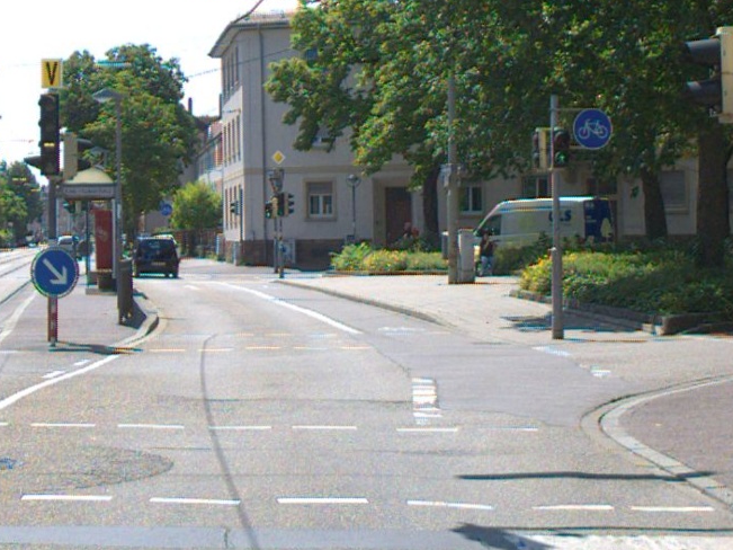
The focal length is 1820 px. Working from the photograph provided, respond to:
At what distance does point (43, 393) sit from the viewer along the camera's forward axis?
1818 cm

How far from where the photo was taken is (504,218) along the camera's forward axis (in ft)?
212

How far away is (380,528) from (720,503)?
2514 mm

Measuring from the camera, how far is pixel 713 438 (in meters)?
14.2

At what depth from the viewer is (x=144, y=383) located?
65.6 feet

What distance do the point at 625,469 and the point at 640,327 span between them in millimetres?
17050

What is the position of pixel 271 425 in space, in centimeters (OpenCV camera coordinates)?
(-80, 121, 1534)

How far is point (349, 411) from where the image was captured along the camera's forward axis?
1684 cm

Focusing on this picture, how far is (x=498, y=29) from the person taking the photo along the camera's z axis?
3228 centimetres

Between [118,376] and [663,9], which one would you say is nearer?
[118,376]

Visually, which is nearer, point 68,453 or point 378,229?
point 68,453

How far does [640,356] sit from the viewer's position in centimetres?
2461

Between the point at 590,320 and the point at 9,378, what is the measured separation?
1408 centimetres

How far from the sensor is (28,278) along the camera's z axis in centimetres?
2412

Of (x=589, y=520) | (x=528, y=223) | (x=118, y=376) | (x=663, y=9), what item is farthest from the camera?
(x=528, y=223)

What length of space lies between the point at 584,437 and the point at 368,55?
2271 inches

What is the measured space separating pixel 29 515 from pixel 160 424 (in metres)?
5.32

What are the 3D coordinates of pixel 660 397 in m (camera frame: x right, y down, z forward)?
(2.97, 1.18, 18.63)

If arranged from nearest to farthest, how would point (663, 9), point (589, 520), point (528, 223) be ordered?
point (589, 520) < point (663, 9) < point (528, 223)

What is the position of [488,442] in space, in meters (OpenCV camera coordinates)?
(0.93, 1.23, 14.15)

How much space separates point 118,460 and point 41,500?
2007mm

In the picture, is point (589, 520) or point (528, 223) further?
point (528, 223)

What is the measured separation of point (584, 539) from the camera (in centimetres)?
959
